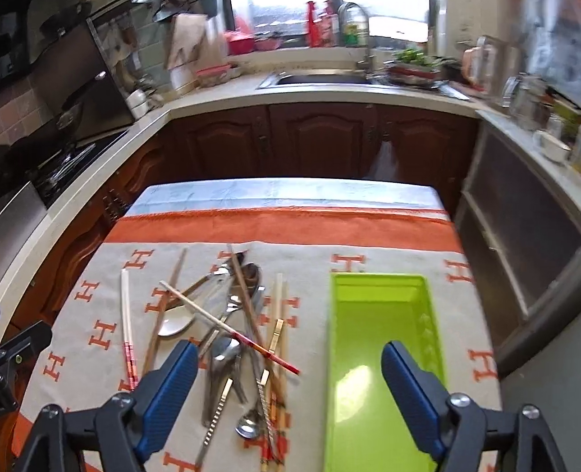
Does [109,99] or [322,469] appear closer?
[322,469]

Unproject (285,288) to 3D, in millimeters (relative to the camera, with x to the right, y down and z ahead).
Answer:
(-7, 70, 363)

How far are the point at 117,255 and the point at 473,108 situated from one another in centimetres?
109.8

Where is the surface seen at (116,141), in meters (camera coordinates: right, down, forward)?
(-0.518, -0.300, 0.675)

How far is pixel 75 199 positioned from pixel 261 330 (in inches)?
19.69

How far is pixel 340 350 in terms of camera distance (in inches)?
11.38

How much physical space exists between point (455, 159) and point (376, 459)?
3.293 ft

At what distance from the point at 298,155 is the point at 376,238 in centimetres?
61.2

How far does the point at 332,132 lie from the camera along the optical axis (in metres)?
0.89

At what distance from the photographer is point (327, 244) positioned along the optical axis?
0.42 meters

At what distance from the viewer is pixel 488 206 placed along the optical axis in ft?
2.40

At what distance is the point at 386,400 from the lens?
0.24 m

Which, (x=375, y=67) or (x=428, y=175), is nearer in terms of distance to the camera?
(x=428, y=175)

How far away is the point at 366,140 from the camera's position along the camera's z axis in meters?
0.89

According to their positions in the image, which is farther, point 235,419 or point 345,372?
point 345,372

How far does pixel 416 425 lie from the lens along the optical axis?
0.07 m

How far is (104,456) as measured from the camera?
0.137ft
